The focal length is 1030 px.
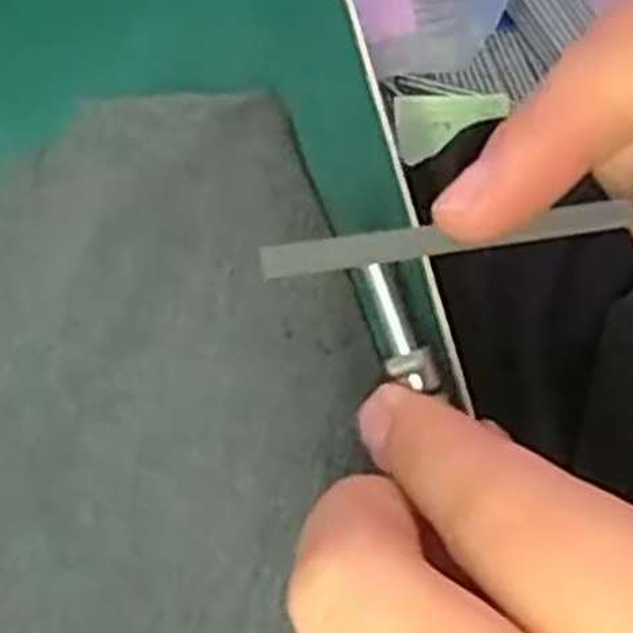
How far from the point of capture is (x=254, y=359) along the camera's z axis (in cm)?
18.9

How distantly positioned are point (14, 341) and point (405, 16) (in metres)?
0.647

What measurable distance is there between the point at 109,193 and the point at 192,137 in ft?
0.062

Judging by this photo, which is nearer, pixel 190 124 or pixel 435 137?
pixel 190 124

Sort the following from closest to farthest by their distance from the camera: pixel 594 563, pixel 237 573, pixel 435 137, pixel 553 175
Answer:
pixel 594 563
pixel 553 175
pixel 237 573
pixel 435 137

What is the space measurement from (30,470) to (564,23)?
2.490 feet

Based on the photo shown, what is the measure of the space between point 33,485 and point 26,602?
0.020m

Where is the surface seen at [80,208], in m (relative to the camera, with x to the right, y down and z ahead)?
(-0.045, -0.021, 0.192)

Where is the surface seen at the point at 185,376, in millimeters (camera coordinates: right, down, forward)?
(-24, 11, 190)

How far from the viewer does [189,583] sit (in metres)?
0.186

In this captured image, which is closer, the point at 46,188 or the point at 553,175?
the point at 553,175

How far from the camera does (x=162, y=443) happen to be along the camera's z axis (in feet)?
0.620

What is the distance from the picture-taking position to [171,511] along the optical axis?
0.188 m

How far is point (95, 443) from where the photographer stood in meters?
0.189

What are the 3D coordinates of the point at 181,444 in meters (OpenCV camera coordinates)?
(-0.025, 0.023, 0.189)

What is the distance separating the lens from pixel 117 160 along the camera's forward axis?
191 millimetres

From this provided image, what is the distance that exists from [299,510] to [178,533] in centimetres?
2.2

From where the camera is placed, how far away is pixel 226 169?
0.619 ft

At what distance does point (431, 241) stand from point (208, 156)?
0.049m

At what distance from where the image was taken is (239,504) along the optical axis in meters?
0.188

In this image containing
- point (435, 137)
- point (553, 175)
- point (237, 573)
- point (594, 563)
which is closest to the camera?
point (594, 563)

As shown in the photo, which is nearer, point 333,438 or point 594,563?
point 594,563

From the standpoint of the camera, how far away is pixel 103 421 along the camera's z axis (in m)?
0.190
